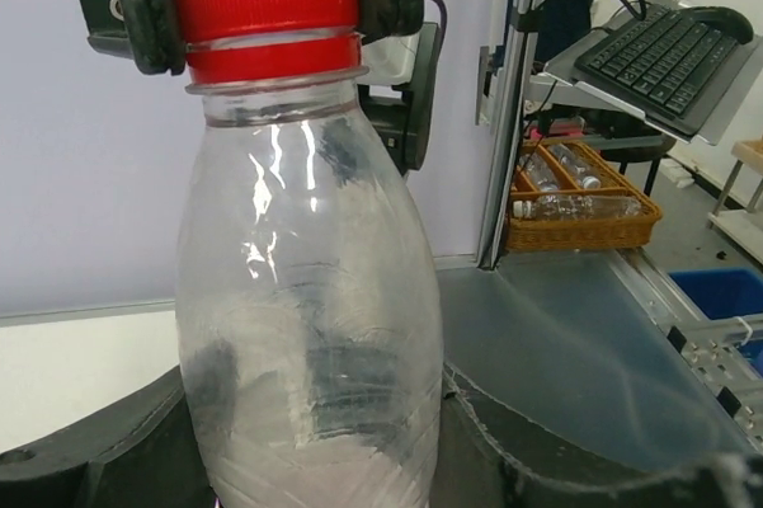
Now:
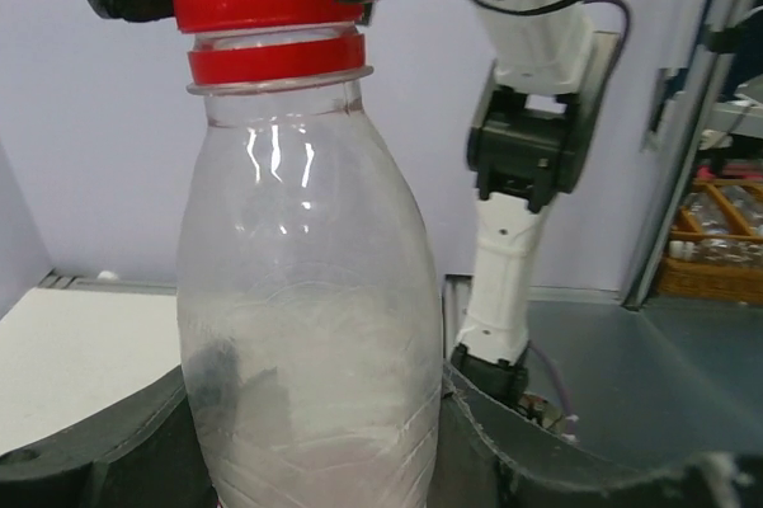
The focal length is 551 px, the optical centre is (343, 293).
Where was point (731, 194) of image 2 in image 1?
[557, 152]
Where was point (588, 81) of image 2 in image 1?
[418, 70]
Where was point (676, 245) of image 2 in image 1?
[517, 205]
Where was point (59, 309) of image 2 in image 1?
out of view
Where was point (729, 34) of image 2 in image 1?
[532, 16]
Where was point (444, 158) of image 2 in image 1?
hidden
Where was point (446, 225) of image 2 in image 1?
hidden
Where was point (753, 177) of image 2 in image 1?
[574, 133]
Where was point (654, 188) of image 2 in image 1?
[491, 157]
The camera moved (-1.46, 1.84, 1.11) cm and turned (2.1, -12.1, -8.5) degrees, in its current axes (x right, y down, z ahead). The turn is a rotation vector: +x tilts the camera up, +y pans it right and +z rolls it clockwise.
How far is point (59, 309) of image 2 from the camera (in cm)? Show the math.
In image 1: out of view, so can't triangulate
Depth by eye ≈ 92.8 cm
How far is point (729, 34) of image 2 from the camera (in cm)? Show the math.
In image 1: (532, 16)
Lens distortion: small
Without the rotation = (532, 16) rotated by (-2.1, 12.1, 8.5) degrees = (712, 54)
Parallax in y = 54 - 34 = 20 px
Pixels from centre = 54 - 293 = -239 px
Depth = (focal length × move down - pixels from centre × move ahead) / parallax = (551 × 1.84 - (-239) × 1.11) / 20 = (1013.84 - (-265.29)) / 20 = 1279.13 / 20 = 64.0 cm
